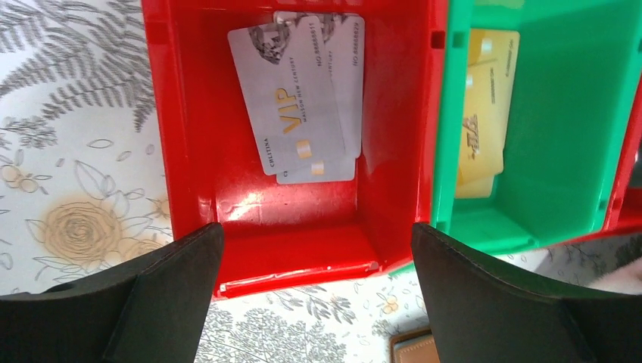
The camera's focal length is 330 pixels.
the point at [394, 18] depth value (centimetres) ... 16.2
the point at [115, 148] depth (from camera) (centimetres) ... 19.0
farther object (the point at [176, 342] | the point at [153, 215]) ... point at [153, 215]
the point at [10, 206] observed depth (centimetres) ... 18.4
